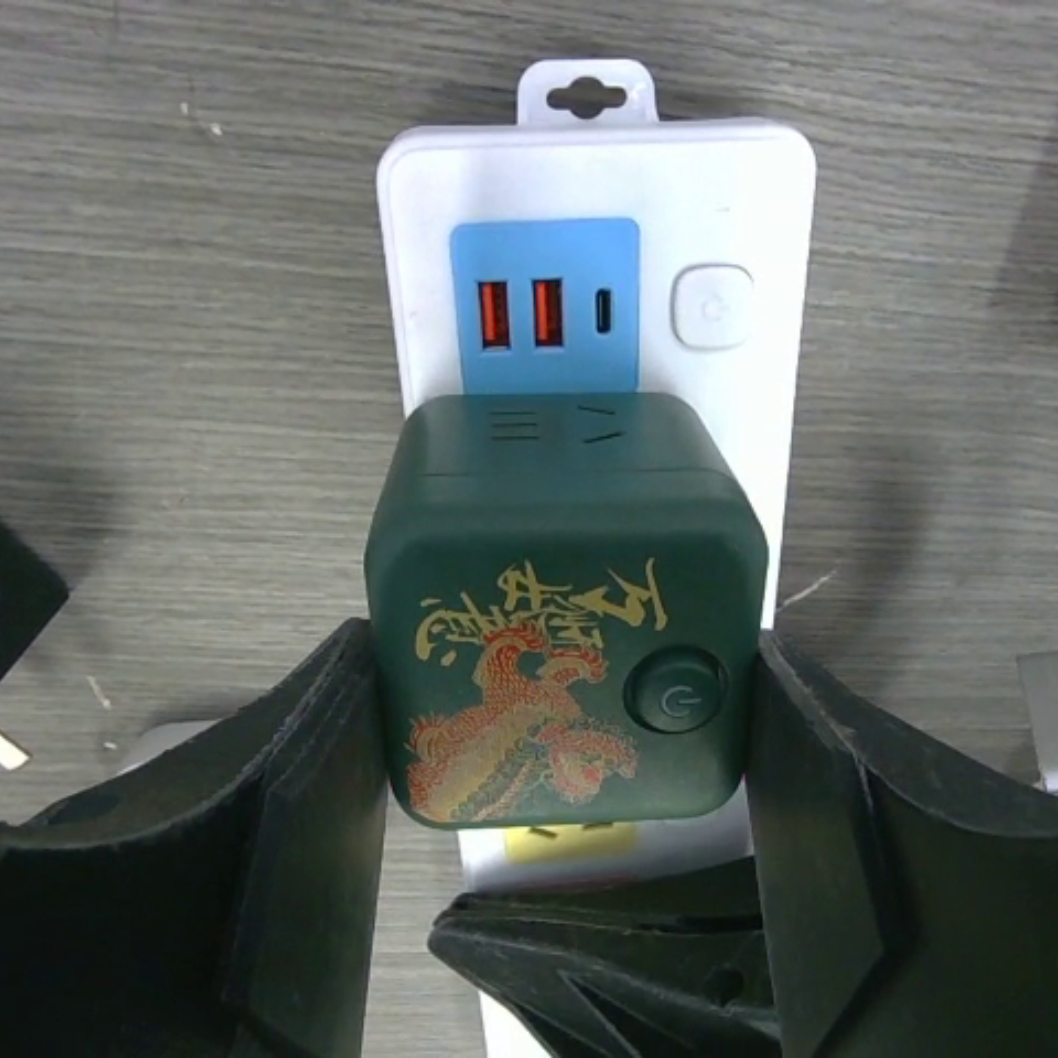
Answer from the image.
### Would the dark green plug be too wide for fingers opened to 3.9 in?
No.

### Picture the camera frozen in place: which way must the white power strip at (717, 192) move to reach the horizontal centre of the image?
Left.

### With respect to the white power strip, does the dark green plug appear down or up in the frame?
Down.

